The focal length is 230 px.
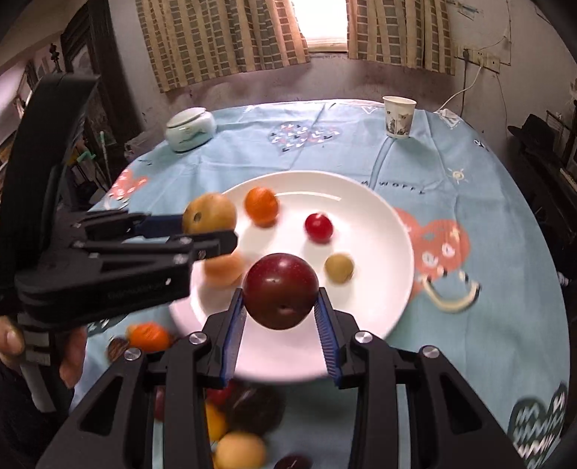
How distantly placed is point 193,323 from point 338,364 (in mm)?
165

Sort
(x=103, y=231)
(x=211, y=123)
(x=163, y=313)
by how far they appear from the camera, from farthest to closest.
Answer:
(x=211, y=123) > (x=163, y=313) > (x=103, y=231)

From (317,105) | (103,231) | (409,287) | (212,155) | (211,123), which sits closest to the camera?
(103,231)

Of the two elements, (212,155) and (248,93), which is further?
(248,93)

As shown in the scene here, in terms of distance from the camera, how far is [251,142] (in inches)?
18.76

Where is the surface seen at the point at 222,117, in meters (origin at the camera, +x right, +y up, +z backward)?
(-0.206, 0.368, -0.634)

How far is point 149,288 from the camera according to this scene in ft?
0.26

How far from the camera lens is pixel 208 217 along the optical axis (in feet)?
0.51

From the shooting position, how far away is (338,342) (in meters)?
0.08

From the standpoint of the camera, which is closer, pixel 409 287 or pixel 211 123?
pixel 409 287

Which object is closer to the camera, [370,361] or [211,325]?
[370,361]

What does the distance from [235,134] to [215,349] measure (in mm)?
546

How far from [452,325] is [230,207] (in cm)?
23.1

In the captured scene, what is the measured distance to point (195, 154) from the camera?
1.598 ft

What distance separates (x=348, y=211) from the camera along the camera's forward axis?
276 millimetres

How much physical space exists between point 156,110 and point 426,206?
5.460 feet

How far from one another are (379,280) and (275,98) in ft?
3.73

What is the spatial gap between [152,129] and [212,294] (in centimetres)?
110.2

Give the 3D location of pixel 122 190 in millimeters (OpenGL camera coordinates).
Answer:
(-391, 106, -430)

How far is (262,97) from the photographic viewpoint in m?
1.06

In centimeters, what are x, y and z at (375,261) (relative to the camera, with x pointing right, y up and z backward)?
(9.1, -2.8, -22.6)

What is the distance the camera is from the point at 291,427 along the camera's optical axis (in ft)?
0.46

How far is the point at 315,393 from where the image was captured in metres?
0.16
